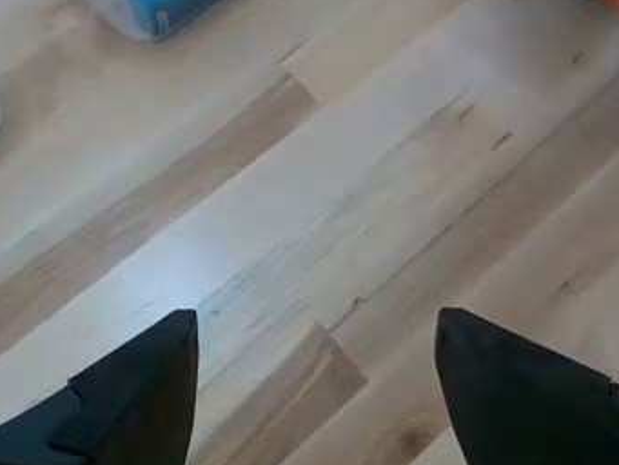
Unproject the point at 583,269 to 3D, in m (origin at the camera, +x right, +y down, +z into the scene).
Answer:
(0.153, 0.021, 0.343)

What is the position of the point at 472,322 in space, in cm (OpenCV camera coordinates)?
(2.7, 1.5, 10.2)

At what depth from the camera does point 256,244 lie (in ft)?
1.047

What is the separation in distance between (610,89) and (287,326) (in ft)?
0.813

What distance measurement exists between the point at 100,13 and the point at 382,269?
22.2 cm

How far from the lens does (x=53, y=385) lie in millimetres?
286

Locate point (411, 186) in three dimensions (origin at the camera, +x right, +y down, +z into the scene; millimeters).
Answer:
(57, -26, 340)

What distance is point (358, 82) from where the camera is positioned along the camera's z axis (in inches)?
13.88

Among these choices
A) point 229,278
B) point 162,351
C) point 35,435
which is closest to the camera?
point 35,435

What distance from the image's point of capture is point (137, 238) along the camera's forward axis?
0.310 metres

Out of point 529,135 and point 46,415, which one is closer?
point 46,415

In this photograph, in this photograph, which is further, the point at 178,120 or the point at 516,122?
the point at 516,122

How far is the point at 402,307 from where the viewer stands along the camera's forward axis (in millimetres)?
322

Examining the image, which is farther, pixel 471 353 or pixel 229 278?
pixel 229 278

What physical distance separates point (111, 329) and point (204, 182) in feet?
0.306

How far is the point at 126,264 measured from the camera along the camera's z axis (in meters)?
0.306

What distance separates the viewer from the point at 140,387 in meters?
0.072

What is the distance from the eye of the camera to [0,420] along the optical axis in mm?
278

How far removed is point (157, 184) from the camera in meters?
0.319

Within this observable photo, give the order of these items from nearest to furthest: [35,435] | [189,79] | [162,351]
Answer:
[35,435] < [162,351] < [189,79]

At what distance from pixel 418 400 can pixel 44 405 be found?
0.877 feet

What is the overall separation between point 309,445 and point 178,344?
0.229 m

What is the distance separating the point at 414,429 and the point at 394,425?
11 mm
